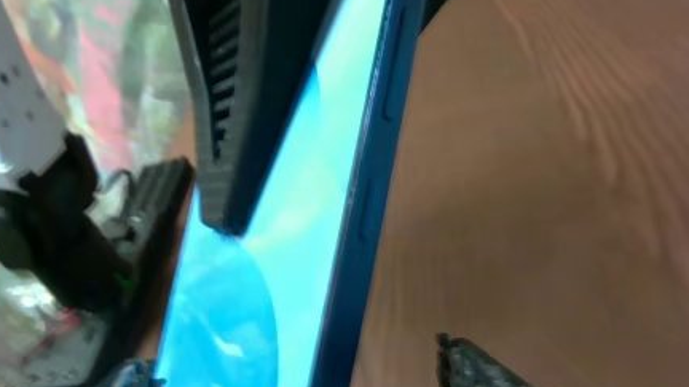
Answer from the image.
Query: Please tell me the depth of the point at (x=109, y=223) as seen from the camera. I need it in mm. Roughly is fine. Tell me briefly.
Result: The depth of the point at (x=109, y=223) is 495 mm.
Query: Please tell me the depth of the point at (x=388, y=359) as seen from the camera. I need it in mm. Roughly is fine. Tell me briefly.
Result: The depth of the point at (x=388, y=359) is 333 mm.
Query: Please tell me the depth of the point at (x=469, y=42) as seen from the camera. I need it in mm. Roughly is fine. Tell me briefly.
Result: The depth of the point at (x=469, y=42) is 650 mm.
